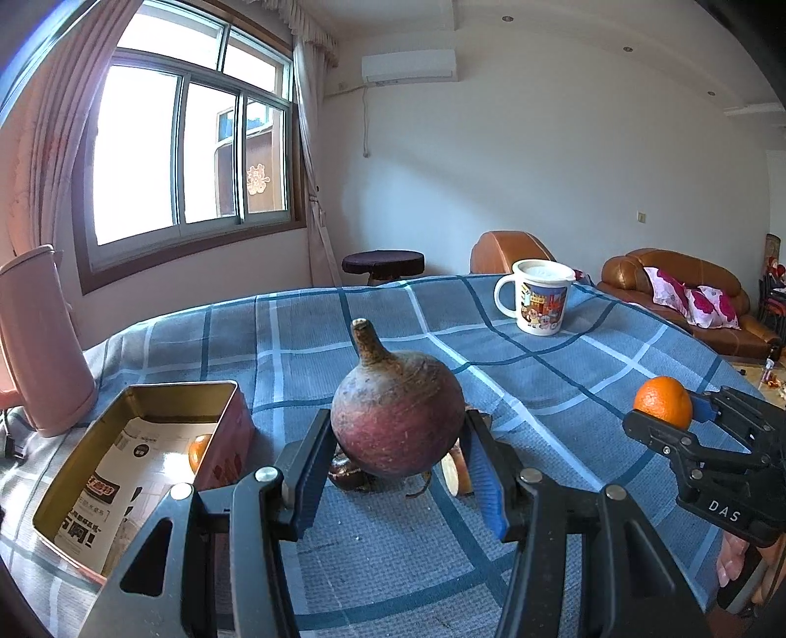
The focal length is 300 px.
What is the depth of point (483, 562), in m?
0.134
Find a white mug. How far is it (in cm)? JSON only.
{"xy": [541, 282], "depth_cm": 37.9}
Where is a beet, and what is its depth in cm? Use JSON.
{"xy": [397, 412], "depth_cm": 9.0}
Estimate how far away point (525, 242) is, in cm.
135.7
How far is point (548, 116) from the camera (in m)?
1.790
